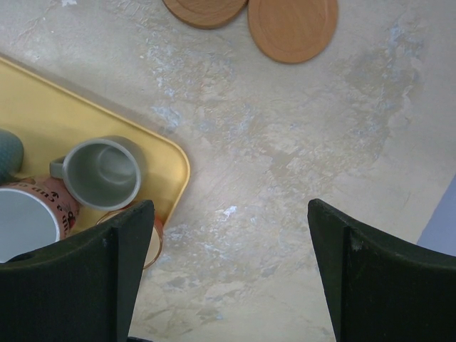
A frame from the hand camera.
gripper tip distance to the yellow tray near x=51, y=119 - 23 cm
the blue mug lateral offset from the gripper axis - 21 cm to the left
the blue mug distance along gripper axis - 10 cm
